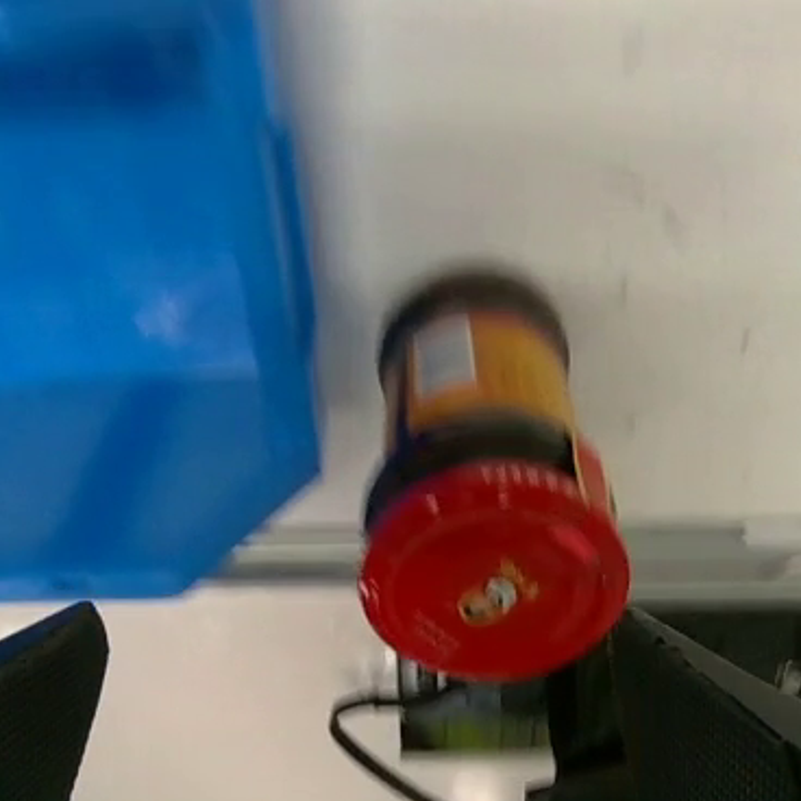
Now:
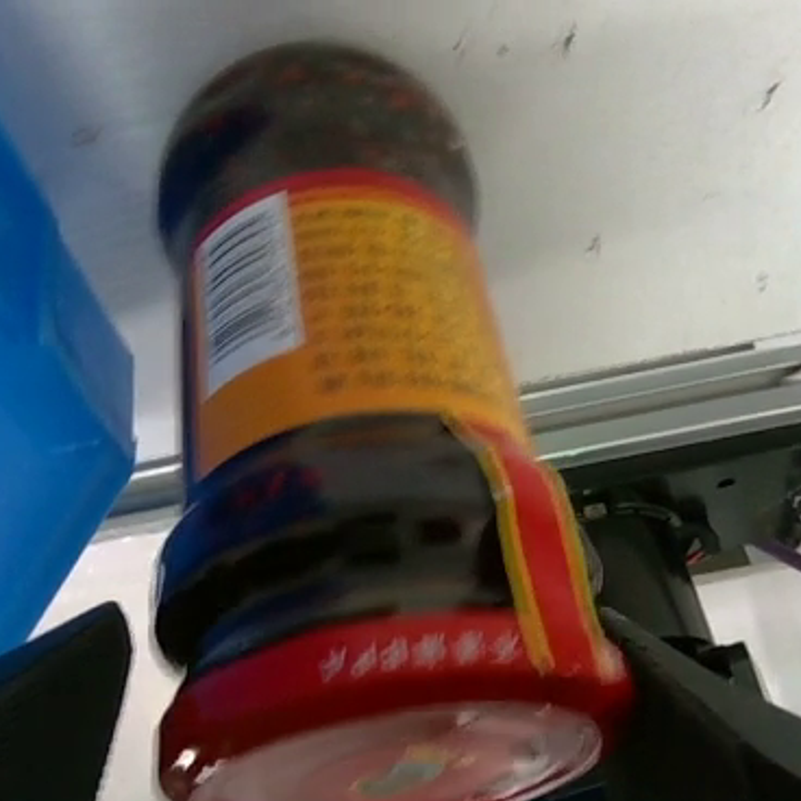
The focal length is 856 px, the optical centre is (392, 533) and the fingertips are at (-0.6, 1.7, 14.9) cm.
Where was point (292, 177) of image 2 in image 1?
[472, 309]
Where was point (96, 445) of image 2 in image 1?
[305, 445]
